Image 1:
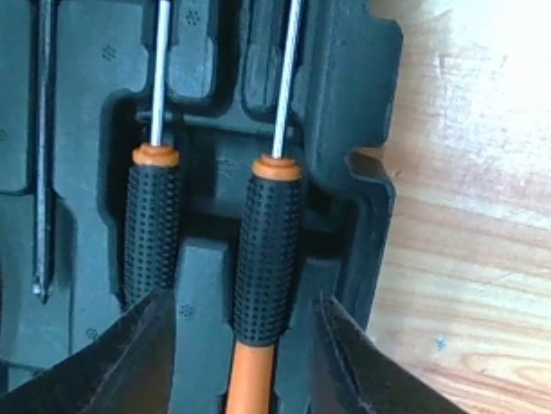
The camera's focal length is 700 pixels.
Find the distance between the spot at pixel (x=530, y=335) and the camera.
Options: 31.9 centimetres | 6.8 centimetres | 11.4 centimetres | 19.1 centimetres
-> 19.1 centimetres
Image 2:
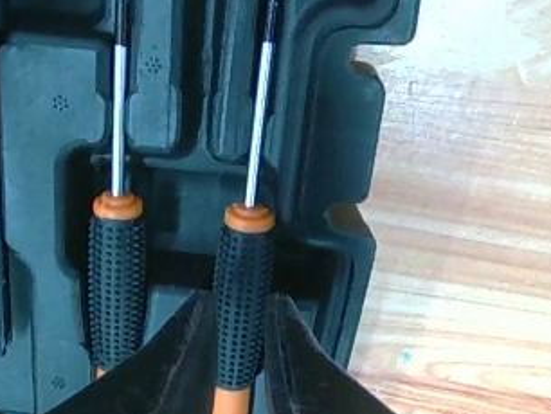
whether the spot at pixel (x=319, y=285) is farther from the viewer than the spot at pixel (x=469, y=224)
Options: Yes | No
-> No
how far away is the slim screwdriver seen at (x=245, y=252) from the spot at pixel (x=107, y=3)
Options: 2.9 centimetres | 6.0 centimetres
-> 6.0 centimetres
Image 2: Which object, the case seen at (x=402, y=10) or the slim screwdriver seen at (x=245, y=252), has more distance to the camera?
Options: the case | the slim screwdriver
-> the slim screwdriver
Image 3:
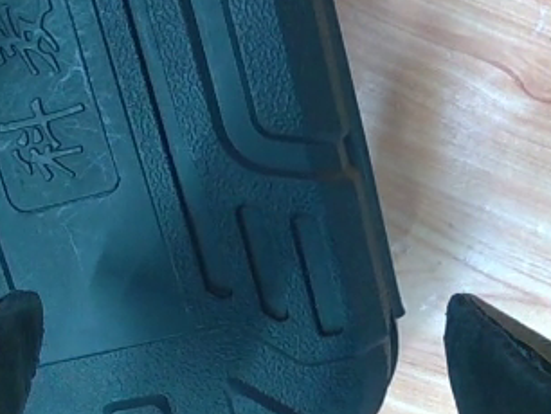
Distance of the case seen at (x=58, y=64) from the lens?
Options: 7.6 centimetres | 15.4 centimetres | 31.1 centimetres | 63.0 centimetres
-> 15.4 centimetres
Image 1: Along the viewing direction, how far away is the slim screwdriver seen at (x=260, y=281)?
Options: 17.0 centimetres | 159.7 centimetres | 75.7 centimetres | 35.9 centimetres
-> 17.0 centimetres
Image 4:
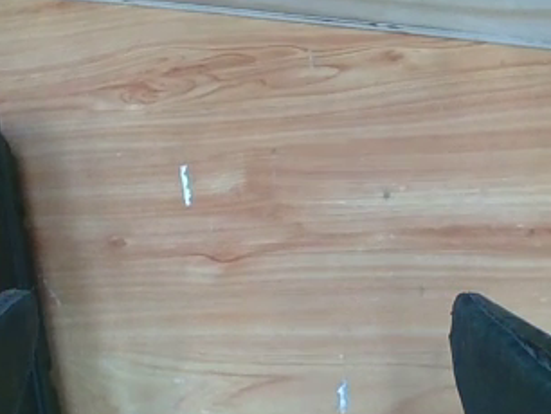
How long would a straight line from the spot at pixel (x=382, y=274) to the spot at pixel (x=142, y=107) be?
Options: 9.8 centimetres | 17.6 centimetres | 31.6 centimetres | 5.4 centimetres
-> 17.6 centimetres
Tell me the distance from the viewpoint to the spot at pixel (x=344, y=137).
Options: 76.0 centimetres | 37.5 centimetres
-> 37.5 centimetres
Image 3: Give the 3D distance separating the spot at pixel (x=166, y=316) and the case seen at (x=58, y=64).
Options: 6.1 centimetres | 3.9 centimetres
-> 6.1 centimetres
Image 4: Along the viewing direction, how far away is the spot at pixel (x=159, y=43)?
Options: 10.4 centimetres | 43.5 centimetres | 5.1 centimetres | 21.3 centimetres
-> 43.5 centimetres
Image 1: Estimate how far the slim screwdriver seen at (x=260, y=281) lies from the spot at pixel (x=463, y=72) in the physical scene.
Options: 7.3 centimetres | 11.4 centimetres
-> 7.3 centimetres
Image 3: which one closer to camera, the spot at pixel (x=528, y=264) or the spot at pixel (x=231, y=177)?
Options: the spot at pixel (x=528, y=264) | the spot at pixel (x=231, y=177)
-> the spot at pixel (x=231, y=177)
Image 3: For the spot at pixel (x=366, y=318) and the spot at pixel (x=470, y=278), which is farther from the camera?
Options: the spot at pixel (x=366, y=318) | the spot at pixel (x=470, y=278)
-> the spot at pixel (x=470, y=278)
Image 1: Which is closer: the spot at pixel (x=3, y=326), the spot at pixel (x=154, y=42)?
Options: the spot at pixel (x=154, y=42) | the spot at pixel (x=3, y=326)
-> the spot at pixel (x=154, y=42)
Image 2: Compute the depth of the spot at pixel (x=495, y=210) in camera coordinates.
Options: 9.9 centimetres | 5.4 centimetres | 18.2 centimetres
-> 18.2 centimetres
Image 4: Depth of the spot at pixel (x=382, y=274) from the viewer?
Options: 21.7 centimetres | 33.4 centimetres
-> 33.4 centimetres
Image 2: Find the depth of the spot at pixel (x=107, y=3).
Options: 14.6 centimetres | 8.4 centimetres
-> 14.6 centimetres
